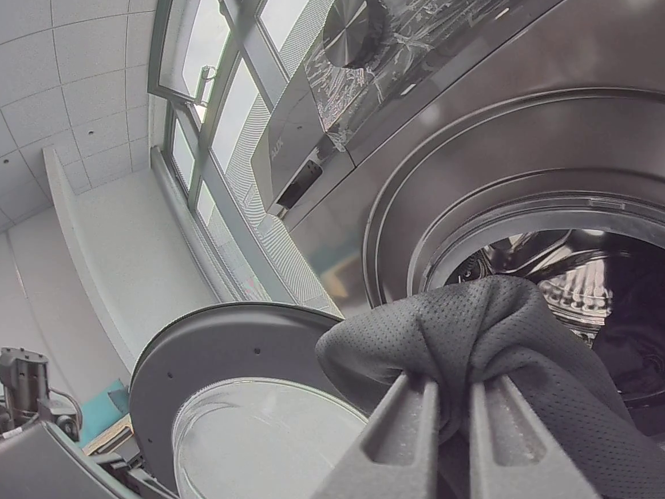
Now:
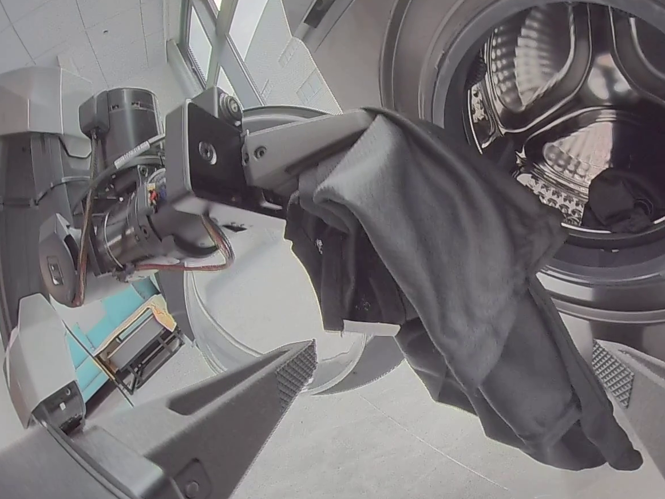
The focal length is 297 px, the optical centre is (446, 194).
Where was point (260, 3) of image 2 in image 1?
[239, 121]
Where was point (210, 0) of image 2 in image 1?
[194, 113]
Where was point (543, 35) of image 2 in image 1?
hidden
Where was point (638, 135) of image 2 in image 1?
[636, 270]
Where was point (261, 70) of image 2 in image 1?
[243, 187]
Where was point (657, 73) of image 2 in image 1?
hidden
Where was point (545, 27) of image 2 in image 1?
hidden
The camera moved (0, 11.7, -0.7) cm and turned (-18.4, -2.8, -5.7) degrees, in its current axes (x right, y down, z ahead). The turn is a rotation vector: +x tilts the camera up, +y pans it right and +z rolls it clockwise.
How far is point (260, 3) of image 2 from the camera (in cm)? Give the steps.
In image 1: (239, 121)
Lens distortion: too large to triangulate
Depth ~ 160.1 cm
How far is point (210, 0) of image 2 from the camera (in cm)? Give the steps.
In image 1: (194, 113)
Lens distortion: too large to triangulate
Depth ~ 192.0 cm
